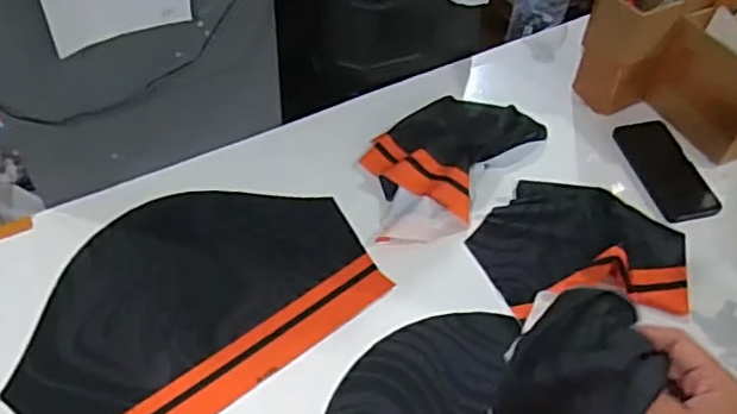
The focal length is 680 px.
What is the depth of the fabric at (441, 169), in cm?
91.4
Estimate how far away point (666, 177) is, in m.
0.927
